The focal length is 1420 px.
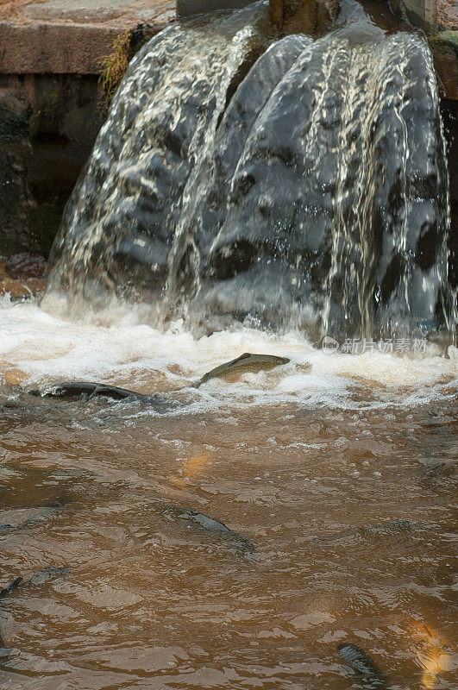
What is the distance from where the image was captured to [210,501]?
12.7ft

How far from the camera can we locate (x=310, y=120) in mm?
8328

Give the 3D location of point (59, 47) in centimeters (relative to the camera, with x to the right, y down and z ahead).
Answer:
(-128, -225, 1070)

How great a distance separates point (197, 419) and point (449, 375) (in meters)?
1.73

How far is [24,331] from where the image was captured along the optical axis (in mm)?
8062

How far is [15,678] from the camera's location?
239 cm

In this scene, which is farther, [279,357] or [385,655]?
[279,357]

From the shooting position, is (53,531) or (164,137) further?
(164,137)

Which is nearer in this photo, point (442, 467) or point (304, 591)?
point (304, 591)

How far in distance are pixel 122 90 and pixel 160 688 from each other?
779 cm

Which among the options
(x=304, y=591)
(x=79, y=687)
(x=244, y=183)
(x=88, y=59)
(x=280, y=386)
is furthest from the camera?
(x=88, y=59)

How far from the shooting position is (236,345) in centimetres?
749

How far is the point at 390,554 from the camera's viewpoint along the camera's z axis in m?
3.26

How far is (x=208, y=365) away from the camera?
6.78 m

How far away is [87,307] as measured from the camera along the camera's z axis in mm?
9008

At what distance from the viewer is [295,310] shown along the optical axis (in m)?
7.96

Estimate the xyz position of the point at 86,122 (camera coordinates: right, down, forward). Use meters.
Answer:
(-1.10, -1.72, 10.91)

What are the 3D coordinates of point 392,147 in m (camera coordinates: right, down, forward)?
(0.90, -1.10, 7.84)

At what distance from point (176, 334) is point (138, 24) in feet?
11.4

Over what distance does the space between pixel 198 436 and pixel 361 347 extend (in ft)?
9.29

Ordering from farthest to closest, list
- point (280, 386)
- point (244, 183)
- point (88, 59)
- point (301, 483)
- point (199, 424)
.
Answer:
point (88, 59), point (244, 183), point (280, 386), point (199, 424), point (301, 483)

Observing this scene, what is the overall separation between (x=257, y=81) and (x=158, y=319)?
162 cm

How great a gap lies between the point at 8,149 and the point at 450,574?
8.79 metres
